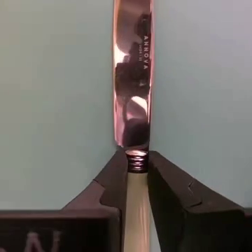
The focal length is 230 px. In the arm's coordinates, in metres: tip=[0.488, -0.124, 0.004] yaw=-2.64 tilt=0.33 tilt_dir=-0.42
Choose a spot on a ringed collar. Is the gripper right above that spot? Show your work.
Ringed collar: pixel (138, 162)
Spot straight below the gripper: (142, 162)
Offset right in the image ≈ -0.001 m
Offset up in the image ≈ 0.000 m
Image right, in the arm's axes = (cos(yaw), sin(yaw)) = (cos(-2.64), sin(-2.64)) = (-0.877, -0.481)
Image up, in the arm's axes = (-sin(yaw), cos(yaw)) = (0.481, -0.877)
Move = offset right * image right + offset up * image up = -0.001 * (-0.877, -0.481) + 0.000 * (0.481, -0.877) = (0.001, 0.000) m
New position = tip + move = (0.488, -0.124) + (0.001, 0.000) = (0.489, -0.124) m
Distance to move = sqrt(0.001^2 + 0.000^2) = 0.001 m
Lined up (within 0.02 m)? 0.001 < 0.02, so yes
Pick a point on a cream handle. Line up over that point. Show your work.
Cream handle: pixel (137, 203)
Spot straight below the gripper: (142, 162)
Offset right in the image ≈ -0.002 m
Offset up in the image ≈ -0.020 m
Image right, in the arm's axes = (cos(yaw), sin(yaw)) = (cos(-2.64), sin(-2.64)) = (-0.877, -0.481)
Image up, in the arm's axes = (-sin(yaw), cos(yaw)) = (0.481, -0.877)
Move = offset right * image right + offset up * image up = -0.002 * (-0.877, -0.481) + (-0.020) * (0.481, -0.877) = (-0.008, 0.019) m
New position = tip + move = (0.488, -0.124) + (-0.008, 0.019) = (0.480, -0.105) m
Distance to move = sqrt((-0.008)^2 + 0.019^2) = 0.021 m
Lined up to begin with (within 0.02 m)? 0.021 >= 0.02, so no
